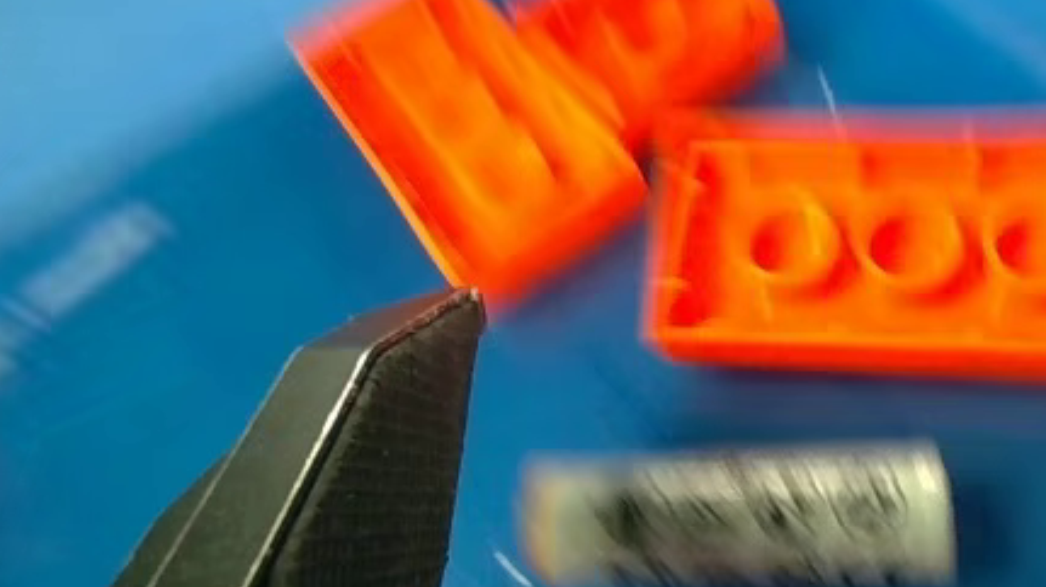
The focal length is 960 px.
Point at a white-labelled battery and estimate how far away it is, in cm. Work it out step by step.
Location: (787, 515)
Edge pixels: (523, 521), (952, 512)
Apparent size = sqrt((952 - 523)^2 + (521 - 512)^2) = 429 px
Actual size ≈ 5.3 cm
Distance from the camera = focal length * actual size / apparent size = 960 * 5.3 / 429 = 11.9 cm
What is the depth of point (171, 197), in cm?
16.6
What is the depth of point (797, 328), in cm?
12.6
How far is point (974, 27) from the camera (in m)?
0.16
